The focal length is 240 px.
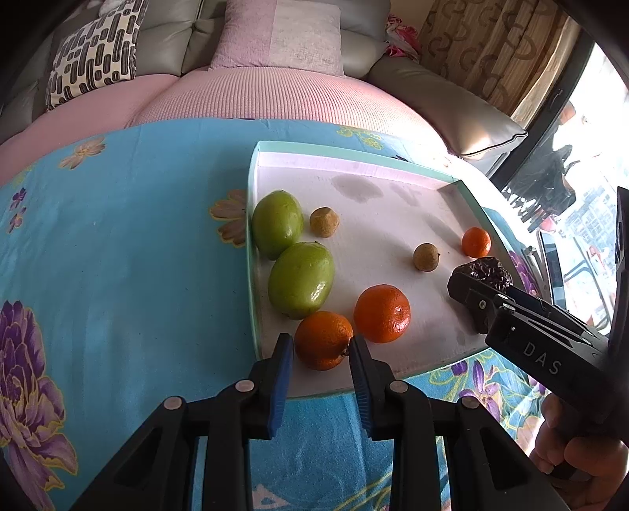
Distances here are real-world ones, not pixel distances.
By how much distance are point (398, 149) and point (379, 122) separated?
0.122 metres

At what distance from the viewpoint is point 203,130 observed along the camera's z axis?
0.803 feet

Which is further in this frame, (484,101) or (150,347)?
(484,101)

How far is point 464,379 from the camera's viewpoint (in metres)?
0.162

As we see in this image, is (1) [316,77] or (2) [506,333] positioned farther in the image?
(1) [316,77]

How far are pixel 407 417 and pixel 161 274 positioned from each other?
0.170 m

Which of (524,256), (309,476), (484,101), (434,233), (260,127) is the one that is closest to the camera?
(309,476)

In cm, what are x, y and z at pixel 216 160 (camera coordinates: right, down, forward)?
(-11.1, -12.6, 22.2)

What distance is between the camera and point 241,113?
31.6 centimetres

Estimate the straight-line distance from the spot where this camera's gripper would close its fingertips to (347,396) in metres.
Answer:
0.046

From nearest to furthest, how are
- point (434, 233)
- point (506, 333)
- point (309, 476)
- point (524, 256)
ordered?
point (506, 333), point (309, 476), point (434, 233), point (524, 256)

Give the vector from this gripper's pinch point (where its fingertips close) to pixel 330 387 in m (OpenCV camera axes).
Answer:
(0.008, 0.034, 0.009)

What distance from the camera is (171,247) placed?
16.0 centimetres

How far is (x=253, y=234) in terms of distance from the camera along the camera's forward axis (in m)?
0.159

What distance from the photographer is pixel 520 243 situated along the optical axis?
1.064ft

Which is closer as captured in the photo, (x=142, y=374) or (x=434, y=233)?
(x=142, y=374)

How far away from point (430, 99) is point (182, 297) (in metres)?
0.794

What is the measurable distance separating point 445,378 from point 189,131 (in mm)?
390

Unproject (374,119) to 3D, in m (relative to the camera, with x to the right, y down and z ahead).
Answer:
(0.113, -0.318, 0.402)

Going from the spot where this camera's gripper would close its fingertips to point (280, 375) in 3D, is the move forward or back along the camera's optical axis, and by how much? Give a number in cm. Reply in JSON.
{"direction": "back", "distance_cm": 4.6}

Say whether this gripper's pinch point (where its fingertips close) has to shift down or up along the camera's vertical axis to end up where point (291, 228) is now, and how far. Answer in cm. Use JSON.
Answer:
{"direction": "up", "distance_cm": 6.8}

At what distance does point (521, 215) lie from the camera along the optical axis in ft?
3.385

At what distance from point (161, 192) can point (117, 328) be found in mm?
133

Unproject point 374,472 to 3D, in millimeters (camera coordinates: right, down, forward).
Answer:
(35, 124, 113)

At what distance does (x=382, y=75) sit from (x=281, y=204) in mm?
890

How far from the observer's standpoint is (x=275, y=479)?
3.97 inches

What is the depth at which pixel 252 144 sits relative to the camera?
0.821 ft
